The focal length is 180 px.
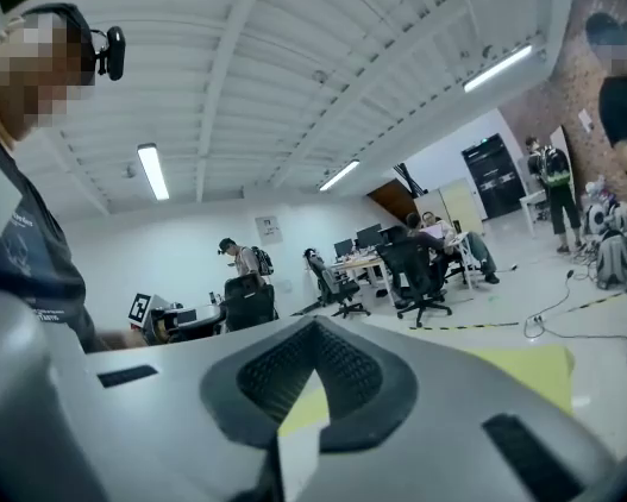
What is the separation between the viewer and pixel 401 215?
6.026m

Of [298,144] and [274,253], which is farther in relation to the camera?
[274,253]

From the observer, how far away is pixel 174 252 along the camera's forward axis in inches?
108.70

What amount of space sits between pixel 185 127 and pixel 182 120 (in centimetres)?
12.3

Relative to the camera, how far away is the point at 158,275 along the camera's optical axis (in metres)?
2.555

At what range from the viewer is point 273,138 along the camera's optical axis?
241.0 cm

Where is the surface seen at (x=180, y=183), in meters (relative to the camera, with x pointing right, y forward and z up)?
(-2.395, 2.646, 1.156)

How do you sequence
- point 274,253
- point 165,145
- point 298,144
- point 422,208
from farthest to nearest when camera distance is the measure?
1. point 422,208
2. point 274,253
3. point 298,144
4. point 165,145

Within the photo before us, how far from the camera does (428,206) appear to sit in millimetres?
5255

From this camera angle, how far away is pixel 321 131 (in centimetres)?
229.3

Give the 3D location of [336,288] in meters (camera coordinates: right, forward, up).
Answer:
(0.334, 2.648, -0.559)

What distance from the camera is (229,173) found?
2964 millimetres

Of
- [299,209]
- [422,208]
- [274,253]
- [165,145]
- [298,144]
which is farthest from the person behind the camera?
[422,208]

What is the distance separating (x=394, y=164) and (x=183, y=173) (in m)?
4.371

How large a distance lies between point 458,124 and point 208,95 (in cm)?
401.3

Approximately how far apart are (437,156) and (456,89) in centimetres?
491.0

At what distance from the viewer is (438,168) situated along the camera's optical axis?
19.256 feet

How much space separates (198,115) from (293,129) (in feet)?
4.420

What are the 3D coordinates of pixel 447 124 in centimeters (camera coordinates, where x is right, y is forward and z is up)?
(259.9, 246.4, 236.2)

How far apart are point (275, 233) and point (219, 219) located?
3.928 ft

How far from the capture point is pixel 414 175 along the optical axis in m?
6.530

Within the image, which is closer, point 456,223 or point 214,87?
point 214,87

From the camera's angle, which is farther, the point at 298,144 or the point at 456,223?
the point at 298,144
